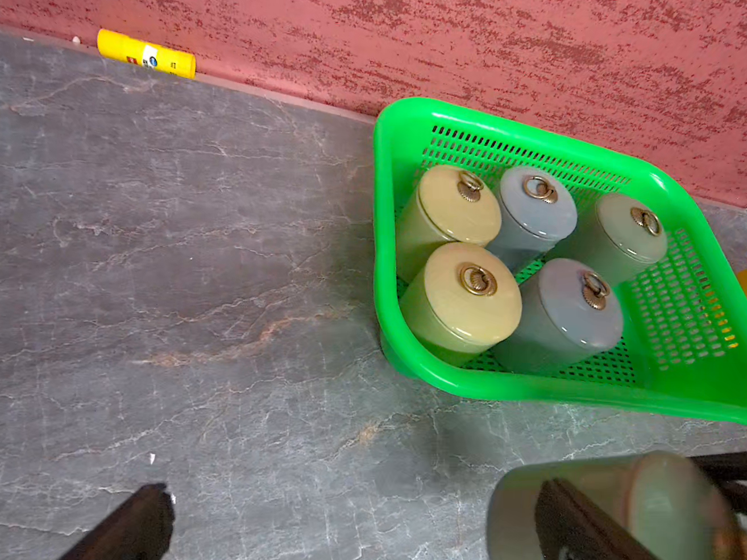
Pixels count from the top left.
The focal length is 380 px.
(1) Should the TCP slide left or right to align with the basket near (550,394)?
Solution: Right, as far as I can tell.
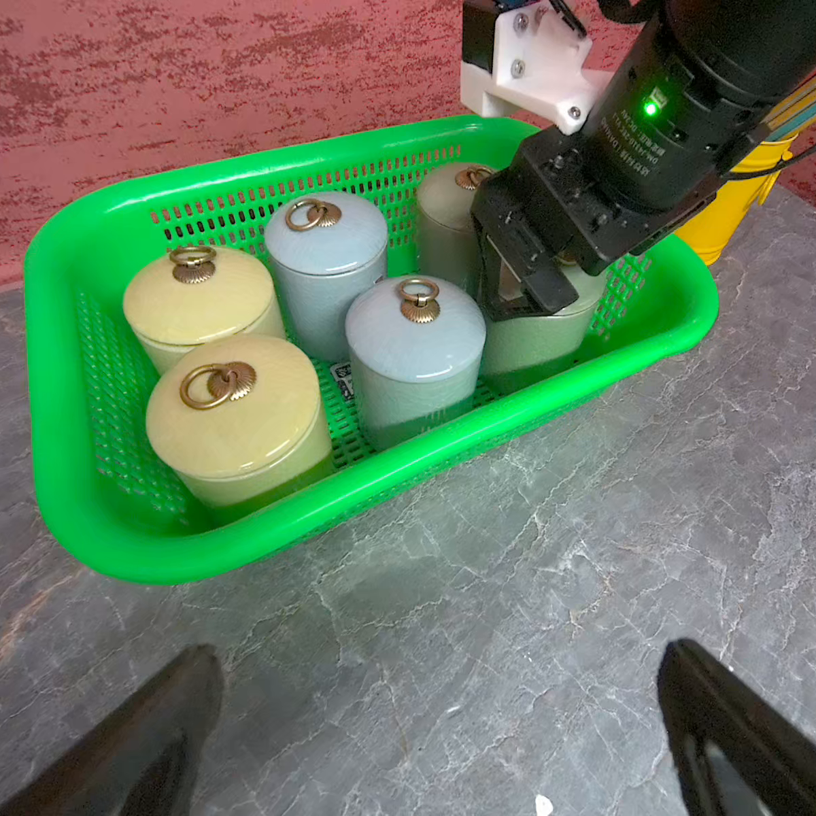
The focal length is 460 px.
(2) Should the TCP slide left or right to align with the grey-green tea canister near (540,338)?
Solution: Right, as far as I can tell.
